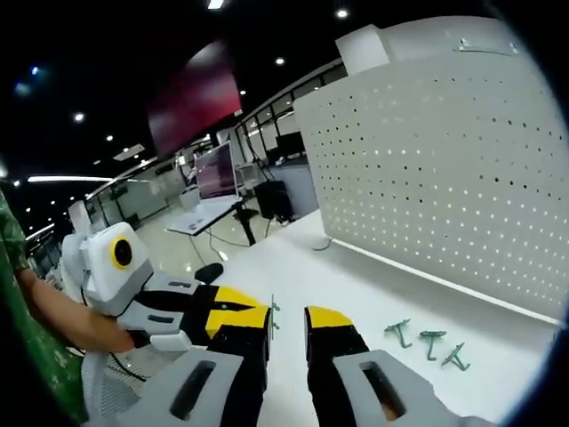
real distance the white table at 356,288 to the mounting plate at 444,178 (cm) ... 24.9
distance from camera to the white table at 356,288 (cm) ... 32.4
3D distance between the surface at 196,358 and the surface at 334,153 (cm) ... 38.2
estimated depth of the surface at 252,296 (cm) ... 38.3
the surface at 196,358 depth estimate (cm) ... 5.1
